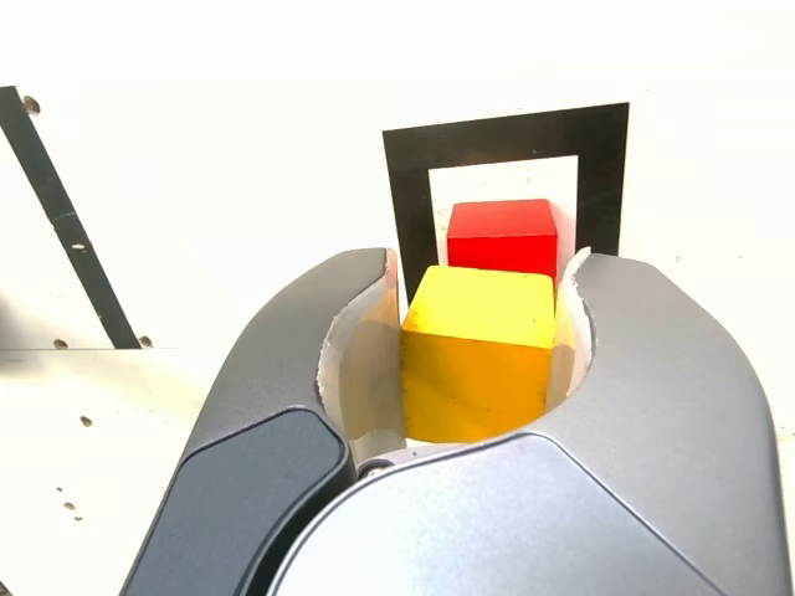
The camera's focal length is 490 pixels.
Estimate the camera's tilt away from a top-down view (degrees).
31 deg
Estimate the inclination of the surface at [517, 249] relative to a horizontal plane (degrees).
3 deg
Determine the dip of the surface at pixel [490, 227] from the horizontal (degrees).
90 deg
